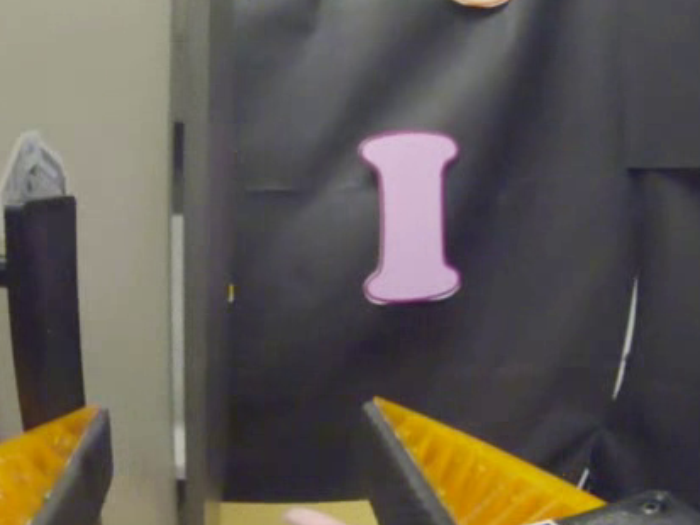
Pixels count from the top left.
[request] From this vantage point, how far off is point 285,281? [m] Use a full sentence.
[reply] From the viewpoint of this photo, point 285,281 is 0.897 m away.
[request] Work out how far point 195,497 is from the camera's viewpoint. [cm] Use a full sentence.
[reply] Looking through the camera, point 195,497 is about 38.6 cm away.
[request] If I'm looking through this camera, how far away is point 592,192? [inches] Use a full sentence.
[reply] The camera is separated from point 592,192 by 36.3 in.
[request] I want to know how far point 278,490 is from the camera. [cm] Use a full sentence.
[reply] Looking through the camera, point 278,490 is about 97.4 cm away.
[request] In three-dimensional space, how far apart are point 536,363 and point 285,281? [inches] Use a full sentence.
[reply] The real-world distance between point 536,363 and point 285,281 is approximately 20.2 in.
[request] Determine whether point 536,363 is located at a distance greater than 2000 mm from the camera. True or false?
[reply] False.
